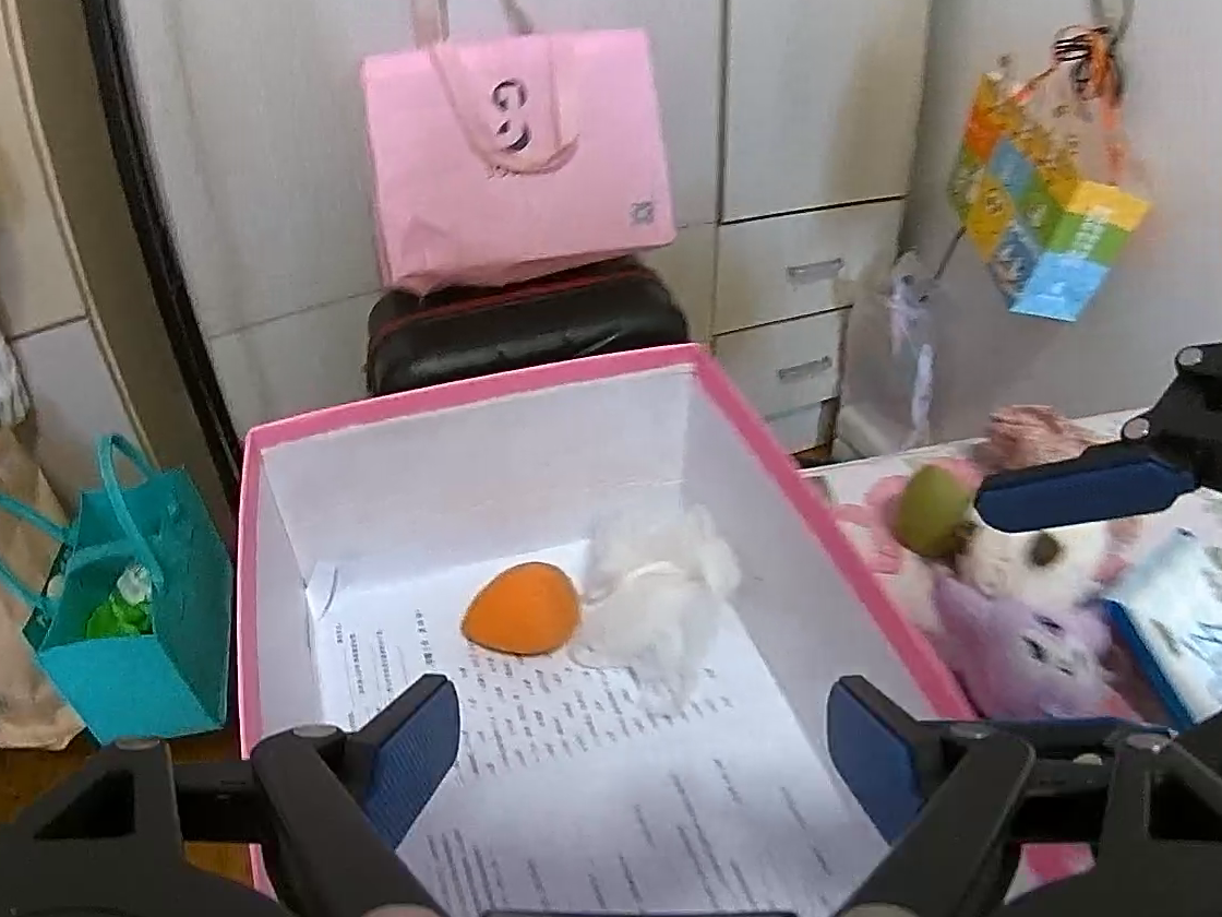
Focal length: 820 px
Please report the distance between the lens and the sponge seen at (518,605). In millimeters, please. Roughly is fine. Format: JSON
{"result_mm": 351}

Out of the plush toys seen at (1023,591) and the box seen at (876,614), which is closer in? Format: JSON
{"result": "box"}

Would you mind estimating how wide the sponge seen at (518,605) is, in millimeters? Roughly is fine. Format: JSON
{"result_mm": 51}

